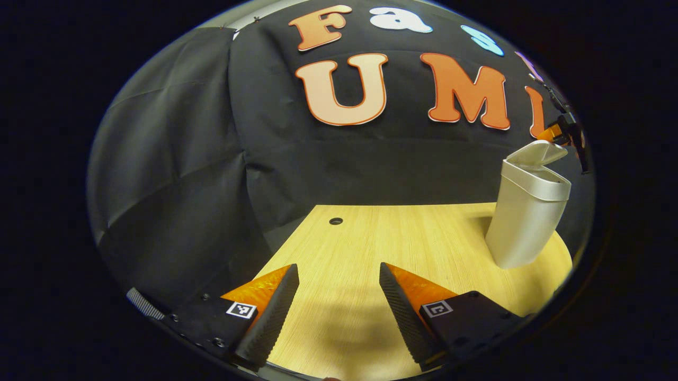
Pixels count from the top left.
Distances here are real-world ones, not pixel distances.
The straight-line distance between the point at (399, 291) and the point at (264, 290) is 8.9 cm.
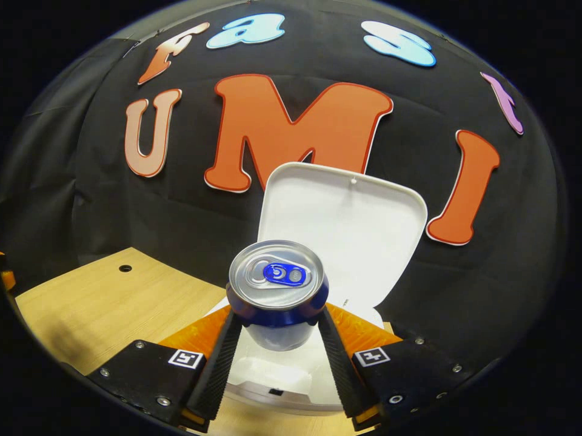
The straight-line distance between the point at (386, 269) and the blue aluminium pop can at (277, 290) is 15.5 cm.
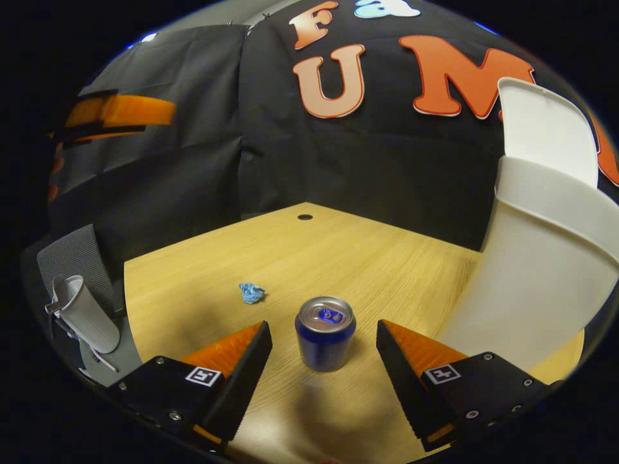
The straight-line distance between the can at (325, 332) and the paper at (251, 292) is 21.2 cm.
